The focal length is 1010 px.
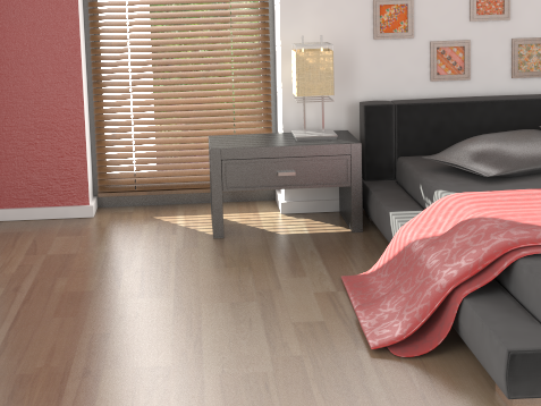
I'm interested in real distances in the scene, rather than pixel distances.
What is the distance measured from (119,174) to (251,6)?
1.13 metres

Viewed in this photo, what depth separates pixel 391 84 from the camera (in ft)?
16.6

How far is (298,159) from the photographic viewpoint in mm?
4654

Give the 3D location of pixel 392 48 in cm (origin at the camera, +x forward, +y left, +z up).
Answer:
(502, -61, 77)

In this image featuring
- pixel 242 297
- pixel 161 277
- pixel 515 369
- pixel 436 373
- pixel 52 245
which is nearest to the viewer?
pixel 515 369

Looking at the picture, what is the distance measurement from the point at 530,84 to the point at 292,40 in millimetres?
1228

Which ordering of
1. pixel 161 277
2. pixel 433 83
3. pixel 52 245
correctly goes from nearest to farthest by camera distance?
pixel 161 277 < pixel 52 245 < pixel 433 83

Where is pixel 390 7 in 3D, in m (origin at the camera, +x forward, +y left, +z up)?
(4.97, -0.60, 0.97)

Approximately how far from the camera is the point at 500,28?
16.5 ft

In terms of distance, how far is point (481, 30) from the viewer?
5037mm

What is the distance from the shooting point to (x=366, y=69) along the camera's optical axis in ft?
16.5

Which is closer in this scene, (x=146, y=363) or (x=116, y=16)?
(x=146, y=363)

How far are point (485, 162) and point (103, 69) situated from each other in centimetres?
206

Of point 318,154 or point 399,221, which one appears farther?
point 318,154

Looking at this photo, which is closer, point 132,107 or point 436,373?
point 436,373

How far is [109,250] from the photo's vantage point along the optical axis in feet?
14.9

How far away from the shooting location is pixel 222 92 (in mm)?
5282

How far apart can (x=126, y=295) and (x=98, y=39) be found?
1.77 metres

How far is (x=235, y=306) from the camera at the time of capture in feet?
12.3

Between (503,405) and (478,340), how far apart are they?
214mm

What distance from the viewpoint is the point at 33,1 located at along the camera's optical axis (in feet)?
16.1

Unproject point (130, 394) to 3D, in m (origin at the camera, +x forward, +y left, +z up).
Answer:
(3.00, 0.41, -0.56)

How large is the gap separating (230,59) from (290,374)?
2.49m
